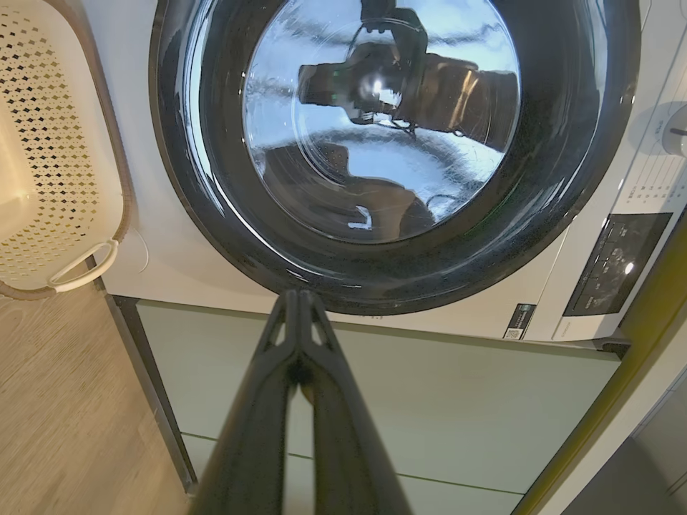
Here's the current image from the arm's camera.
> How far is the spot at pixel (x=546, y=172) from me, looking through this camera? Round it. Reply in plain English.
Somewhere near 0.39 meters.
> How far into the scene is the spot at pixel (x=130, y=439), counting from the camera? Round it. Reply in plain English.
Maybe 0.74 meters.
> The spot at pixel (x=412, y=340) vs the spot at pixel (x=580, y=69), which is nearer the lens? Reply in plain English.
That's the spot at pixel (x=580, y=69).
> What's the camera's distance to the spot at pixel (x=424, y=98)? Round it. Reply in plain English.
Depth: 0.39 meters.
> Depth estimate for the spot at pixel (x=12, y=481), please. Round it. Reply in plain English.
Its depth is about 0.45 meters.
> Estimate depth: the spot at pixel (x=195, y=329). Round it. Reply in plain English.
The spot at pixel (x=195, y=329) sits about 0.60 meters away.
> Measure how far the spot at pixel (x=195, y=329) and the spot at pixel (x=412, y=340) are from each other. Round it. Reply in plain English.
About 0.37 meters.
